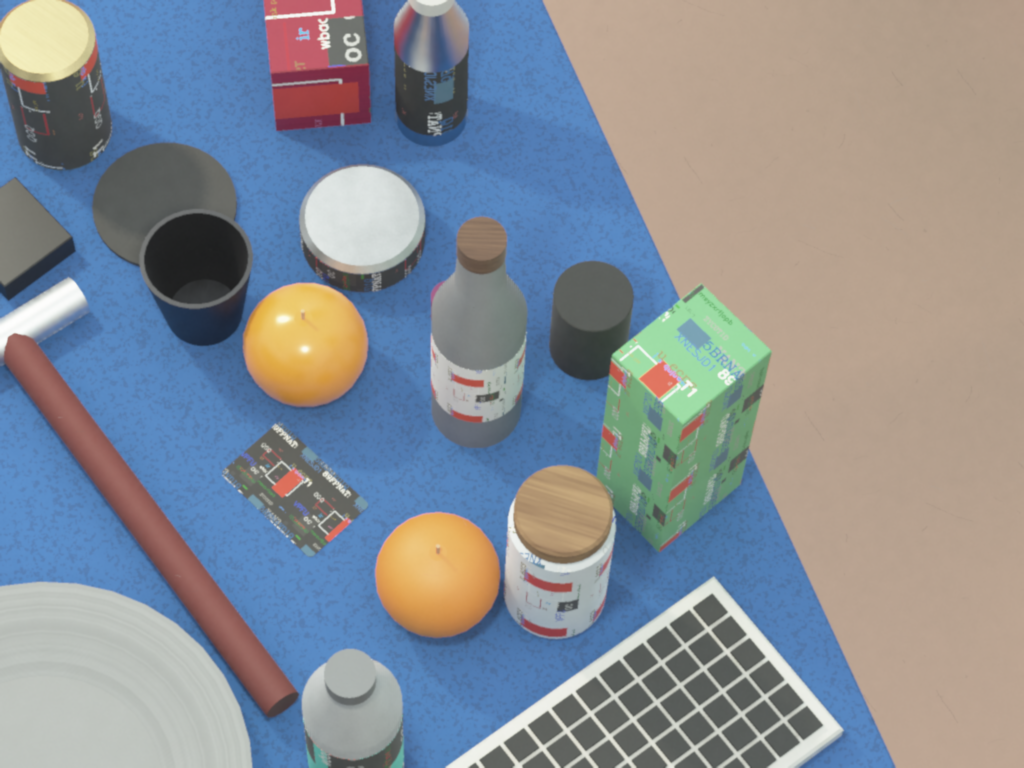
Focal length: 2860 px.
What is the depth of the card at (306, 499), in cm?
195.3
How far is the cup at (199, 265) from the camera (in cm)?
192.8
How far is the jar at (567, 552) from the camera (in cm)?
173.2
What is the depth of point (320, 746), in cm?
169.2
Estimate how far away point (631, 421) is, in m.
1.750
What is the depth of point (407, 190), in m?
1.937
